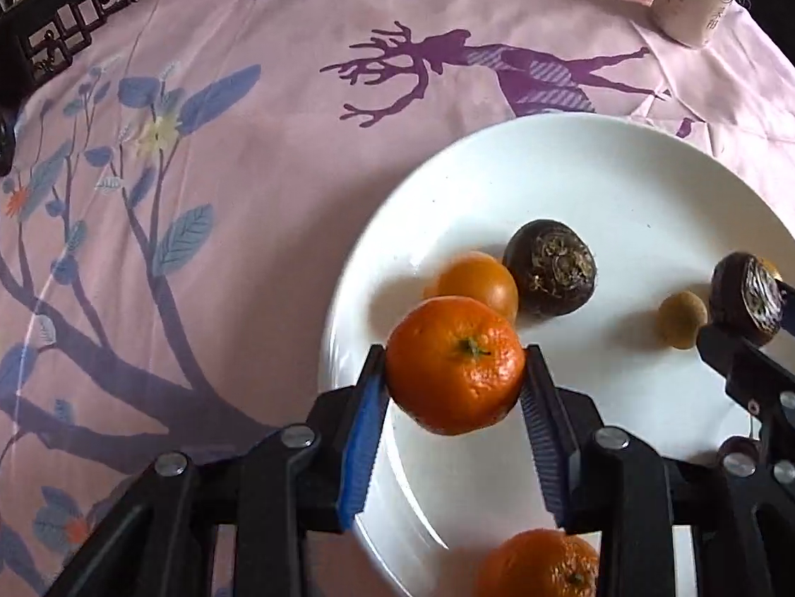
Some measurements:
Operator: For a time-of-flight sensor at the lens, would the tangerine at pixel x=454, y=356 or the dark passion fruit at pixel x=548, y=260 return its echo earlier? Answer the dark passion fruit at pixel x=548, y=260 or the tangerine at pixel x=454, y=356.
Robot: The tangerine.
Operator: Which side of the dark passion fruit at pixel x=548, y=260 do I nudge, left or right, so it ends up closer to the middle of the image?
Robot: Right.
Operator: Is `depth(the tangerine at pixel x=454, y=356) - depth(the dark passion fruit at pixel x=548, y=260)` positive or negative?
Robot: Negative.
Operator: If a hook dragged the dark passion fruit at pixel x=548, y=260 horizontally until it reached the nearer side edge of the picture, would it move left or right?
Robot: Right.
